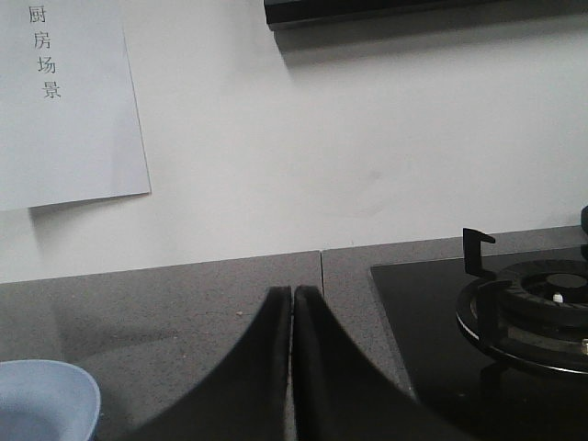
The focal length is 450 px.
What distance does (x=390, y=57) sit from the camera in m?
0.626

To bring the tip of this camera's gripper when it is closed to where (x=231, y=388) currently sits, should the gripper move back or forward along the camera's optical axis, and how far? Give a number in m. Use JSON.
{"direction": "back", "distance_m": 0.049}

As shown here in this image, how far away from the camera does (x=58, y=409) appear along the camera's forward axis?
0.340 meters

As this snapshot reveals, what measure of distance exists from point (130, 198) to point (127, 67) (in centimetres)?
18.6

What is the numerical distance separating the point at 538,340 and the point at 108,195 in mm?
558

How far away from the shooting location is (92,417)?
1.011ft

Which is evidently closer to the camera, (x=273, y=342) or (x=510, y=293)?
(x=273, y=342)

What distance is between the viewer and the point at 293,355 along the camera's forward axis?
3.89 inches

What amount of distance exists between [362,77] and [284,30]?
0.123 m

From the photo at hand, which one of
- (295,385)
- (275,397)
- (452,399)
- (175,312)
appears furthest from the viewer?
(175,312)

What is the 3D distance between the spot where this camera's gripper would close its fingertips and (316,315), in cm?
2.4

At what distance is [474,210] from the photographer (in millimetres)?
677

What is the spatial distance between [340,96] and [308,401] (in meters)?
0.598

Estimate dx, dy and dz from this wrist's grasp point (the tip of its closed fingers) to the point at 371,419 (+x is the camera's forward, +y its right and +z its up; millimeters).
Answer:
(-58, 11, 1)

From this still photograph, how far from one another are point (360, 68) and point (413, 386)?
43.5 cm

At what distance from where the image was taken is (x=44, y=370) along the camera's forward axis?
1.222 feet

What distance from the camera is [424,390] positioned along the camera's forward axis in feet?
1.076

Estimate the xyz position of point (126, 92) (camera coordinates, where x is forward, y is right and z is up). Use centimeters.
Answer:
(63.1, -22.8, 15.5)

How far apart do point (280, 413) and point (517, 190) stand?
2.268 feet

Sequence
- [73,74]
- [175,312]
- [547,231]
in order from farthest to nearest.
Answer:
[547,231] > [73,74] > [175,312]

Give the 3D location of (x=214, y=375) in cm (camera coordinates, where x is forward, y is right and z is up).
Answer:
(7.6, -1.3, -2.8)

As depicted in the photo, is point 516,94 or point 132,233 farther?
point 132,233

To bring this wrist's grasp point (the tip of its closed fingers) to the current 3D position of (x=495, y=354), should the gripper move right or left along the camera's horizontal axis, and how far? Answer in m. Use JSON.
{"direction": "right", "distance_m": 0.158}

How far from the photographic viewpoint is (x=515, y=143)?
25.69 inches

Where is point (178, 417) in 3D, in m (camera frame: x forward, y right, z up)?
(0.063, -0.015, -0.029)

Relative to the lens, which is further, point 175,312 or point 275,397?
point 175,312

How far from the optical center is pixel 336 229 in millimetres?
681
